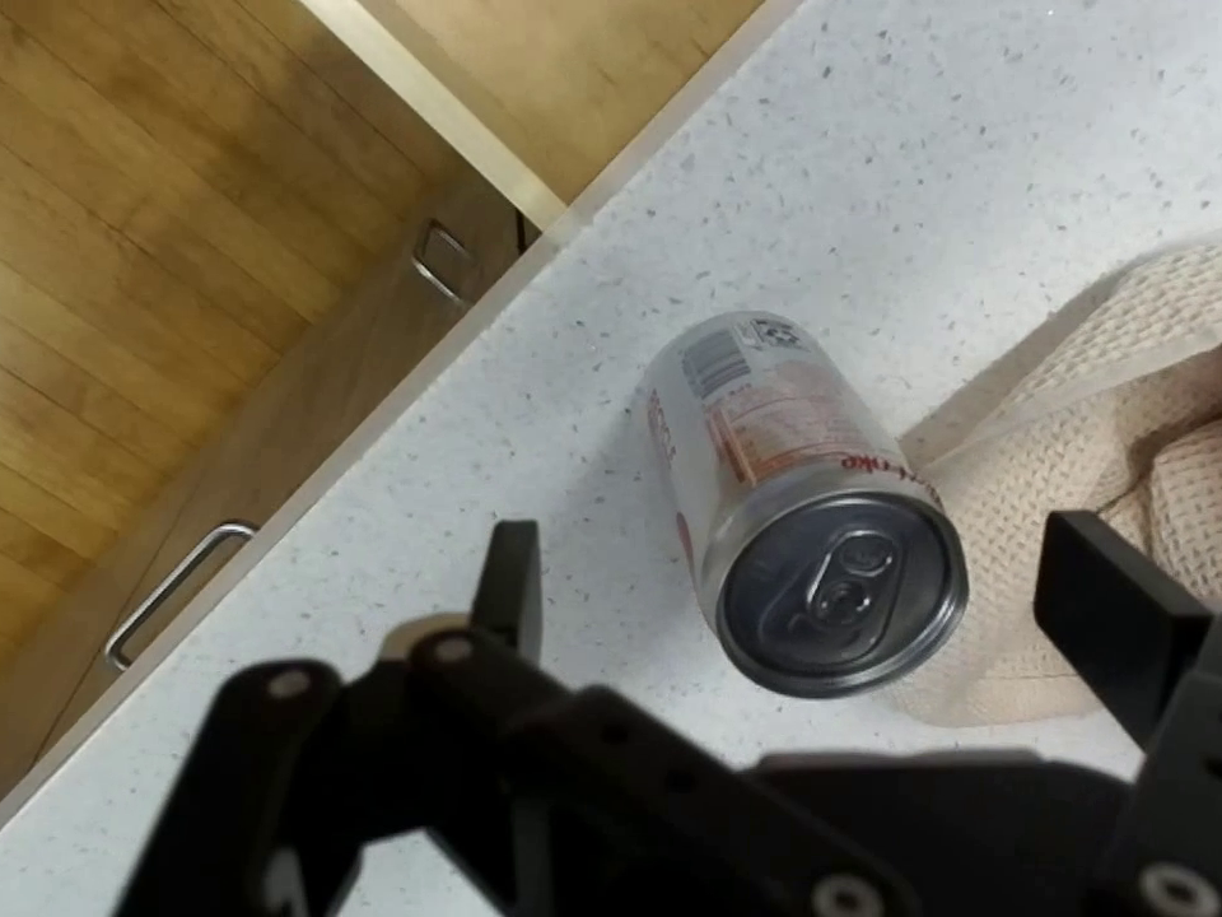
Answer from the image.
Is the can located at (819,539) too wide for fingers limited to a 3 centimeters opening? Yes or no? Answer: yes
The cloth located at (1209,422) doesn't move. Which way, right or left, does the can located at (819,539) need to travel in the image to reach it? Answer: right
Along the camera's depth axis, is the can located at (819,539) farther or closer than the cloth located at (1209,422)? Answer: closer
